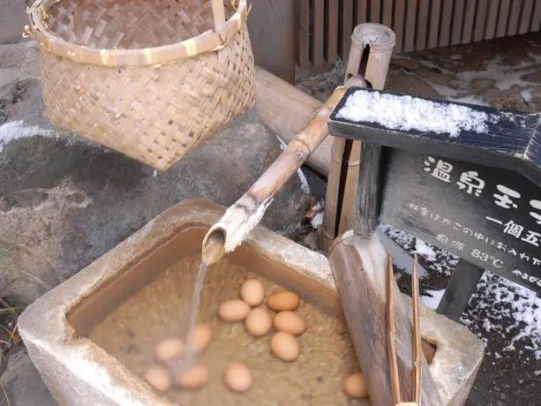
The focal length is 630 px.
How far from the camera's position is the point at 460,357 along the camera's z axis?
2135 mm

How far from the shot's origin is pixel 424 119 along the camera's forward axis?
180 cm

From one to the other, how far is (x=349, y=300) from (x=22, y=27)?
312cm

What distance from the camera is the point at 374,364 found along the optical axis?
209 centimetres

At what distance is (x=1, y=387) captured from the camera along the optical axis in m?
2.86

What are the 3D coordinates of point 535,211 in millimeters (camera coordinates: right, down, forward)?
(791, 25, 1893)

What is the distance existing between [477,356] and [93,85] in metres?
1.56

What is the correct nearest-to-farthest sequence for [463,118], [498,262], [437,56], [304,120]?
[463,118] < [498,262] < [304,120] < [437,56]

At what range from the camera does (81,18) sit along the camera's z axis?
8.89 ft

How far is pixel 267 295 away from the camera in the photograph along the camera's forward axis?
103 inches

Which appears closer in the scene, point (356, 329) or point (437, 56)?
point (356, 329)

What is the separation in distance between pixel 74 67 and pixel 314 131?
0.90 metres

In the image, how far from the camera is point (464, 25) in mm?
4918

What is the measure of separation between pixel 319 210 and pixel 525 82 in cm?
252

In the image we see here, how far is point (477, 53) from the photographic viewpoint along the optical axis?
5.65 meters

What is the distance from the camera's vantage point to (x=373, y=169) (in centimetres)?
208

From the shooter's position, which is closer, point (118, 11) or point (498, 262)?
point (498, 262)

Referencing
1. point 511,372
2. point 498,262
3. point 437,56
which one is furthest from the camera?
point 437,56

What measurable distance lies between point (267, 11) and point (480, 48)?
2.55m

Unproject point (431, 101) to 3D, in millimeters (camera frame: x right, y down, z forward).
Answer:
(468, -294, 1846)

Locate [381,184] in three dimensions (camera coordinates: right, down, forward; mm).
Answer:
(382, -65, 2174)

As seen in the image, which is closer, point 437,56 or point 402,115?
point 402,115

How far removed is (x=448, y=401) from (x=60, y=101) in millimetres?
1619
